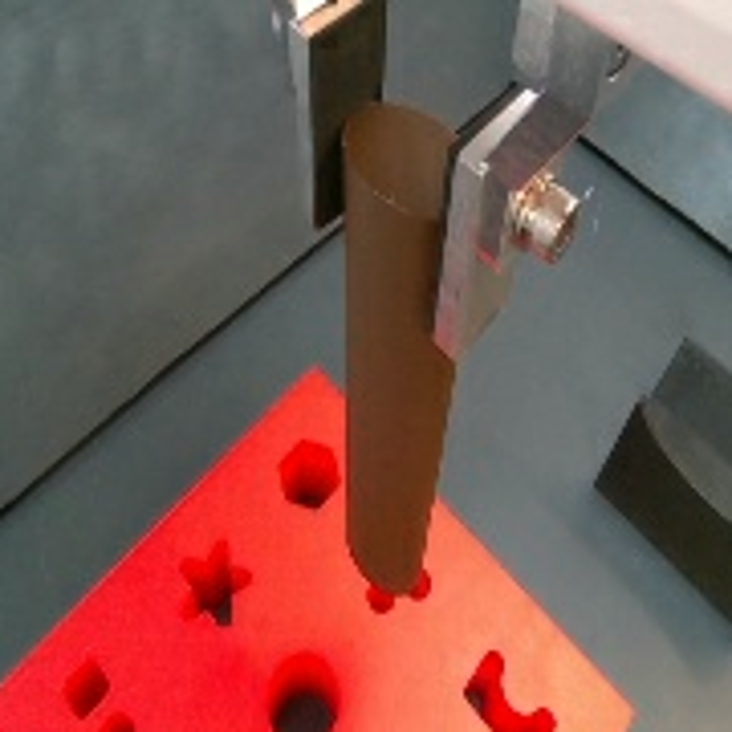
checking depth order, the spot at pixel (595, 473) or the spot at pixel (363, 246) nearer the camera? the spot at pixel (363, 246)
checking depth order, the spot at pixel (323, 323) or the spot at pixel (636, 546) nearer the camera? the spot at pixel (636, 546)
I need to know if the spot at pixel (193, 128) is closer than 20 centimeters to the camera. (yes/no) no
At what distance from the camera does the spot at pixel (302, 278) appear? approximately 50.3 centimeters
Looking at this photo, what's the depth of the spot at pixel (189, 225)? approximately 44.9 centimeters
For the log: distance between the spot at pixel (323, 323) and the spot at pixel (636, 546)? approximately 24.7 centimeters
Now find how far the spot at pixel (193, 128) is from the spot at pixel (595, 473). approximately 33.3 centimeters
